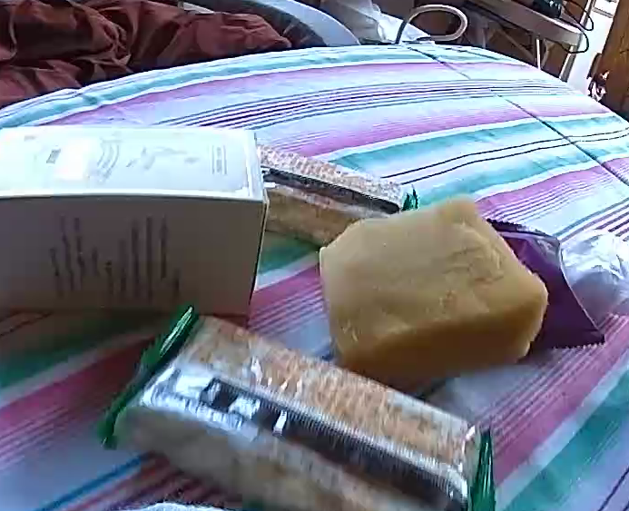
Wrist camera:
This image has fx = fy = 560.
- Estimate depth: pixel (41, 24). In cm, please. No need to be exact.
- about 46 cm
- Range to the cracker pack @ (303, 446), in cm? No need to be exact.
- about 13 cm
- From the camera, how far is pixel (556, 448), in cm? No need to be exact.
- about 18 cm
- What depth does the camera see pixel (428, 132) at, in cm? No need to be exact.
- about 37 cm
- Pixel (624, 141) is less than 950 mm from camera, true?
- yes
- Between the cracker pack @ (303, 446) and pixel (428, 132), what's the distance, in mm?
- about 282 mm
